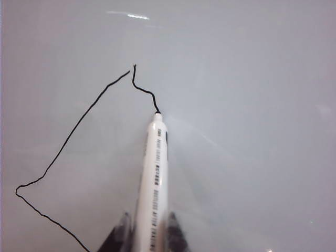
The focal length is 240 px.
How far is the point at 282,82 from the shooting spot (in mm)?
174

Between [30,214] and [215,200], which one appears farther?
[30,214]

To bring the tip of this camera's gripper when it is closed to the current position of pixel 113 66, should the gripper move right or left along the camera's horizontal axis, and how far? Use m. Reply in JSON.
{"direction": "left", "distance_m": 0.043}

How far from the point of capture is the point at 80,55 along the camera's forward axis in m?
0.224

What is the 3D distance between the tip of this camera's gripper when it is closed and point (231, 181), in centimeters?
10.3

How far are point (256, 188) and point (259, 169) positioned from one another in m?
0.014

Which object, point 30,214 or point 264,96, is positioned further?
point 30,214

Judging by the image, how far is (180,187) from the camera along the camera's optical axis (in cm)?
18.9

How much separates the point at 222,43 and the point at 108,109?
0.112m

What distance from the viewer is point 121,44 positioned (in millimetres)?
210

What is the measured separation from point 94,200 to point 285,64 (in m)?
0.200

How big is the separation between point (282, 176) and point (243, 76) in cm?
7.8

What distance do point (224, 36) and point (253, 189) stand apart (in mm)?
118

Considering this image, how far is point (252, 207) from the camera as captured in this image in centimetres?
17.6

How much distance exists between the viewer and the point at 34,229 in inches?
9.68

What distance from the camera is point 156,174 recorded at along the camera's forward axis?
11.8 cm

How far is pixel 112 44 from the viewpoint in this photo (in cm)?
21.3

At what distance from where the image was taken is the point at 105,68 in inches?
8.51

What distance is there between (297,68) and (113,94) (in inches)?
5.86

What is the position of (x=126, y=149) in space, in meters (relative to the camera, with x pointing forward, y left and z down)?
(0.215, 0.040, 0.022)

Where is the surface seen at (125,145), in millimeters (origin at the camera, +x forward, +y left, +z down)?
(214, 41, 19)

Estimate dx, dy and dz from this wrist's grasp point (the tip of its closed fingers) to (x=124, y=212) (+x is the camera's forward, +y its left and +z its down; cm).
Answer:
(12.3, 3.4, 4.3)

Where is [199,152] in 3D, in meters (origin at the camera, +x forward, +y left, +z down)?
(0.193, -0.023, 0.022)

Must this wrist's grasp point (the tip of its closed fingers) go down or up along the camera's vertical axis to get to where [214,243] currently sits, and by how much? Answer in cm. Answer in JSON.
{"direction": "down", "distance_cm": 4.9}
